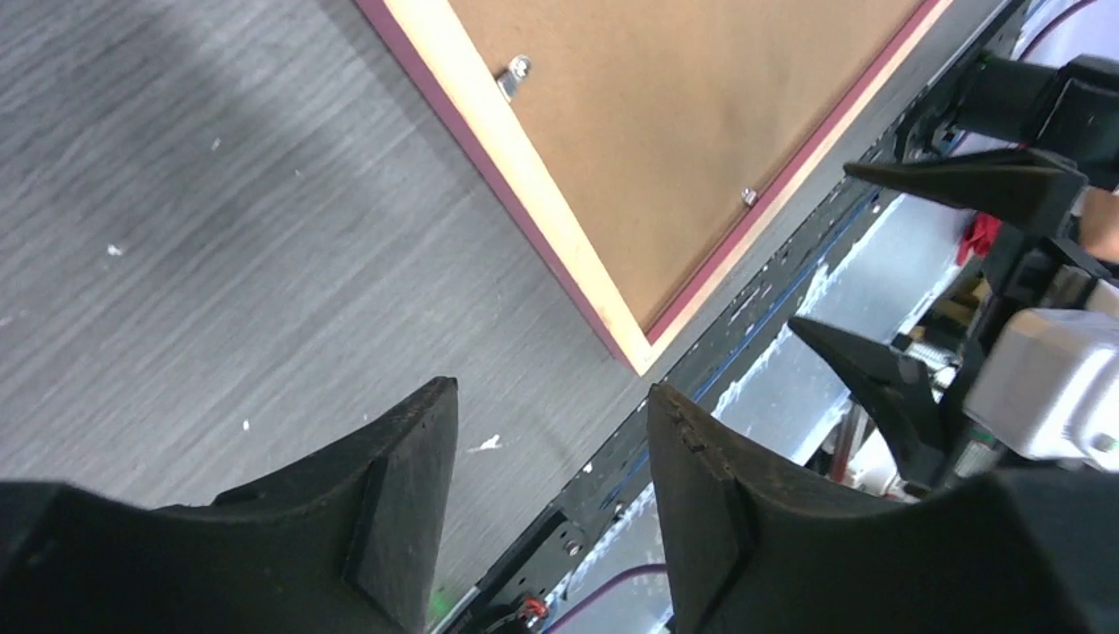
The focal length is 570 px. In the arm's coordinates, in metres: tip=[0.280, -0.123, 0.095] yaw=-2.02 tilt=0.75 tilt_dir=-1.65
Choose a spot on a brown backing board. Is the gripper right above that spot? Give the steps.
Brown backing board: pixel (677, 93)
Spot straight below the gripper: (393, 265)
Gap right in the image ≈ 0.140 m
Gap up in the image ≈ 0.037 m
Image right, in the arm's axes = (cos(yaw), sin(yaw)) = (cos(-2.02), sin(-2.02)) = (-0.434, -0.901)
Image up, in the arm's axes = (-sin(yaw), cos(yaw)) = (0.901, -0.434)
Move = gap right · image right + gap up · image up = 0.140 · (-0.434, -0.901) + 0.037 · (0.901, -0.434) = (-0.027, -0.142) m
Goal = tip + move = (0.280, -0.123) + (-0.027, -0.142) = (0.253, -0.265) m
Length of the move = √((-0.027)² + (-0.142)²) = 0.145 m
Lined up (within 0.02 m)? 0.145 ≥ 0.02, so no
